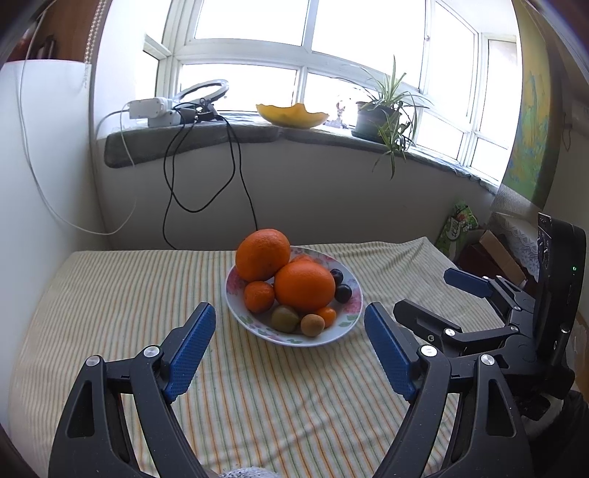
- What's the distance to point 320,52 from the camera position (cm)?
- 91.8 cm
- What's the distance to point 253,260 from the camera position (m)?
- 0.258 m
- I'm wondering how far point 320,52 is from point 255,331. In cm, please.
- 137.4 cm
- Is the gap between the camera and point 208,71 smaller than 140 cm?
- yes
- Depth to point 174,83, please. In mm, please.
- 836 mm
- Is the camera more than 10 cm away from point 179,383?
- no
